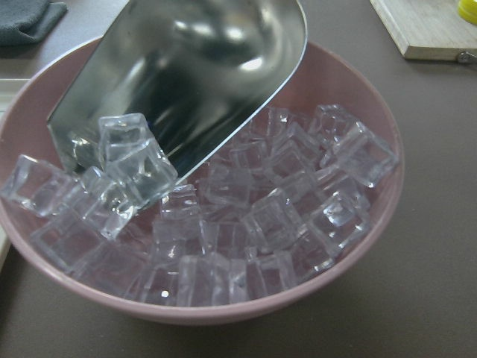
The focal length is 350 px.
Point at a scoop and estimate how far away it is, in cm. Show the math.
Position in the image: (197, 66)
Opposite edges: (68, 88), (280, 88)
Span in pixels = 280 − 68 = 212 px
Real span ≈ 11.1 cm
Depth = focal length × real span / span in pixels = 350 × 11.1 / 212 = 18.3 cm
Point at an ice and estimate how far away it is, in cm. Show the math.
Position in the image: (40, 198)
Opposite edges: (12, 172), (62, 200)
Span in pixels = √((62 − 12)² + (200 − 172)²) = 57 px
Real span ≈ 2.7 cm
Depth = focal length × real span / span in pixels = 350 × 2.7 / 57 = 16.6 cm
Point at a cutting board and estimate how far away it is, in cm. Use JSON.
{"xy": [428, 30], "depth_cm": 40.4}
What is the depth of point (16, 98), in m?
0.182
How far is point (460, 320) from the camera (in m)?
0.216
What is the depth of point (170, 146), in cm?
18.2
